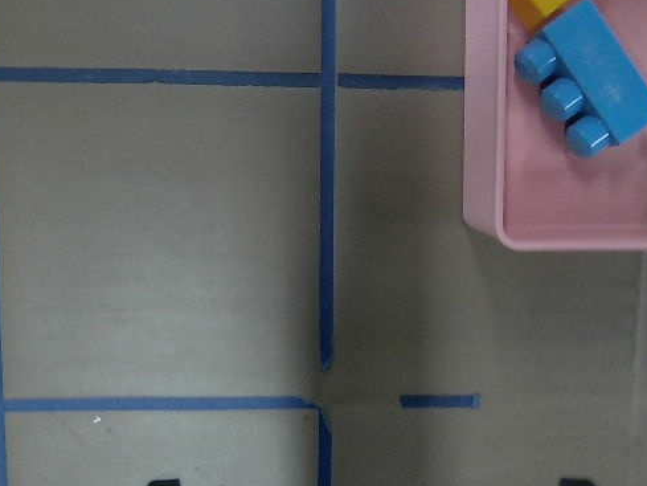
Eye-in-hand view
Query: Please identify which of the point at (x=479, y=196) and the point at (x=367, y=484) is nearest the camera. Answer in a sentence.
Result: Between the point at (x=479, y=196) and the point at (x=367, y=484), the one more in the foreground is the point at (x=479, y=196).
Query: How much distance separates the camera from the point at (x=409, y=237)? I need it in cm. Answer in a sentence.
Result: From the viewpoint of this photo, the point at (x=409, y=237) is 45.3 cm away.
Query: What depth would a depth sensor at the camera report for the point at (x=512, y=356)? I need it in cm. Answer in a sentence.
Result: The range from the camera to the point at (x=512, y=356) is 46.2 cm.
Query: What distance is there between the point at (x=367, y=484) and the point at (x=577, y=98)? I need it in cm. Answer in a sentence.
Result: The actual distance between the point at (x=367, y=484) and the point at (x=577, y=98) is close to 31.6 cm.
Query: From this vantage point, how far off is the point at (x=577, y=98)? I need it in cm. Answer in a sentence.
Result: In camera coordinates, the point at (x=577, y=98) has a depth of 41.7 cm.
